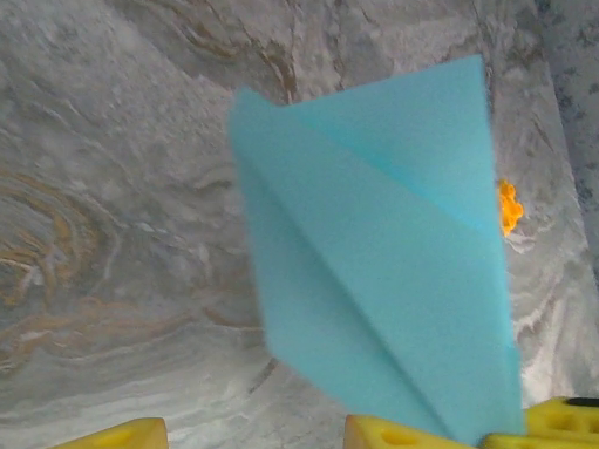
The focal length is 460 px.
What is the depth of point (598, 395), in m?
0.50
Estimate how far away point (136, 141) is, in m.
0.21
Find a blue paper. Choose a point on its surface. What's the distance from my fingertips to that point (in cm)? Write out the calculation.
Where the fingertips would meet: pixel (253, 442), depth ≈ 9.3 cm
Blue paper: pixel (367, 181), depth ≈ 15.5 cm
Forward = object depth − fingertip depth = 15.5 − 9.3 = 6.2 cm
Right of the fingertips ≈ 3.9 cm
Down from the fingertips ≈ -6.5 cm
Distance = √(forward² + right² + down²) = √(6.2² + 3.9² + (-6.5)²) = 9.8 cm
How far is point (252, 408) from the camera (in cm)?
23.6
